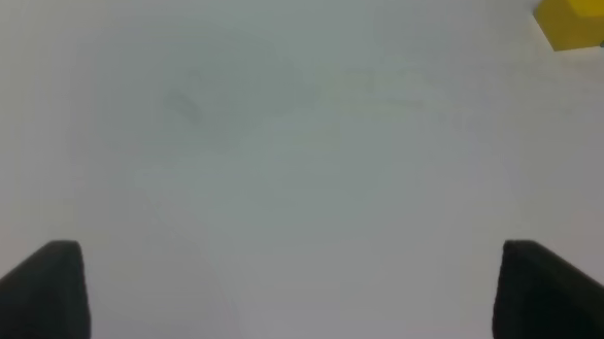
Compared with the jaws, the yellow block located at column 570, row 10 is off to the right.
Looking down the gripper's axis, the fingertips are behind the yellow block located at column 570, row 10 by three hundred twenty-seven millimetres.
